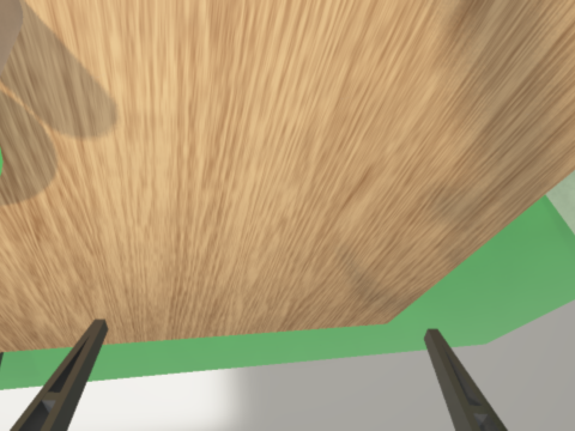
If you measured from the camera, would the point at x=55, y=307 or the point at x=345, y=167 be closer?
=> The point at x=345, y=167.
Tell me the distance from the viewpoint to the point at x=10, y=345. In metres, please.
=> Approximately 0.783 meters.
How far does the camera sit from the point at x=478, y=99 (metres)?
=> Approximately 0.450 meters.
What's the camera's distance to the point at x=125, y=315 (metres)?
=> Approximately 0.759 meters.
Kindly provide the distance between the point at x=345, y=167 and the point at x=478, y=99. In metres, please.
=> Approximately 0.167 meters.
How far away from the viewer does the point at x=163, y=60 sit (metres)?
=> Approximately 0.337 meters.
